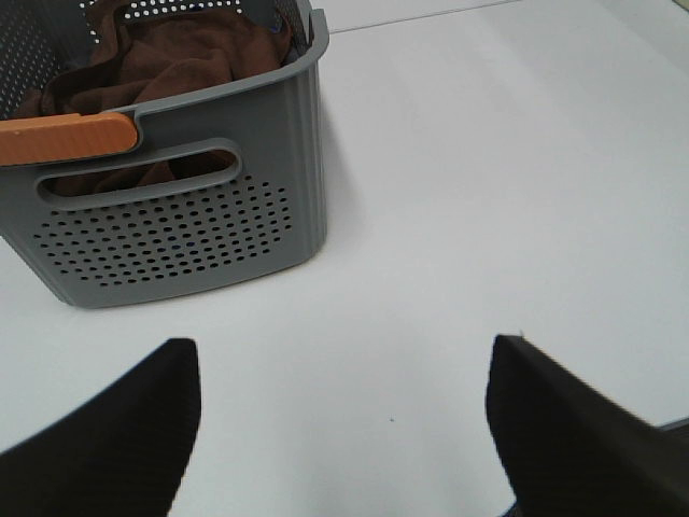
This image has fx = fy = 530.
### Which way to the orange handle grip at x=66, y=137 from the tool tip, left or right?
Easy: left.

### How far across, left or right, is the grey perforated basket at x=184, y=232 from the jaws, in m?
Looks like 0.108 m to the left.

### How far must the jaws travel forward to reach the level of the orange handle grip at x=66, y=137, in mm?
184 mm more.

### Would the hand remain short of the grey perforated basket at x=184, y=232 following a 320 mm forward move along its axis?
nope

